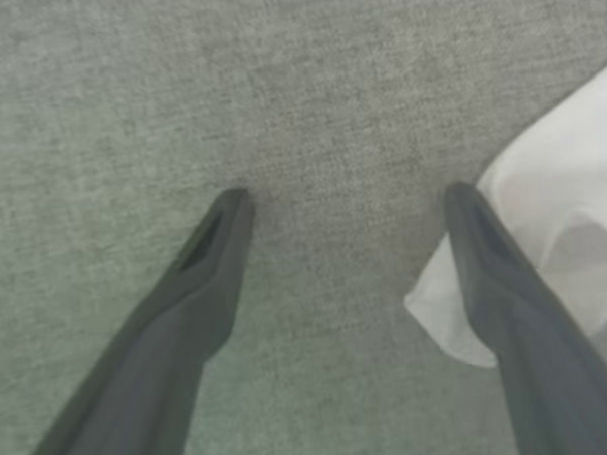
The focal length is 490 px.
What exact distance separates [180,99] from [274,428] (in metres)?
0.07

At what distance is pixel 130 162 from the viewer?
0.346 feet

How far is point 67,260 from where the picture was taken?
0.11 metres

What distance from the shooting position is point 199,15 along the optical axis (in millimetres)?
101

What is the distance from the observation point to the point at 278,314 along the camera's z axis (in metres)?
0.11

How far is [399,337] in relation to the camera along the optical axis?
0.11m

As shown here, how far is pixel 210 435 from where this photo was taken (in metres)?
0.11

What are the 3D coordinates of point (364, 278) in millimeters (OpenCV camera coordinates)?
(13, 11, 105)

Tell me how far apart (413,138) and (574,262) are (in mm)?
45

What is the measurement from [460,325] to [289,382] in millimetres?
38

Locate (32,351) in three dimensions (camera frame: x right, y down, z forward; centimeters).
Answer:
(-5.6, 2.5, 11.3)

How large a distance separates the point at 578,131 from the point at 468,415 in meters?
0.07

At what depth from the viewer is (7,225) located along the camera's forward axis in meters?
0.11

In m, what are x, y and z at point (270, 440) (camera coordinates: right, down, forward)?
(-0.007, 0.045, 0.111)

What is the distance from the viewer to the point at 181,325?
3.09 inches

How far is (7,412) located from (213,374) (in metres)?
0.04

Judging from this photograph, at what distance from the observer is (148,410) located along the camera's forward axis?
7.0cm

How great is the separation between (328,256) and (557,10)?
2.87 inches
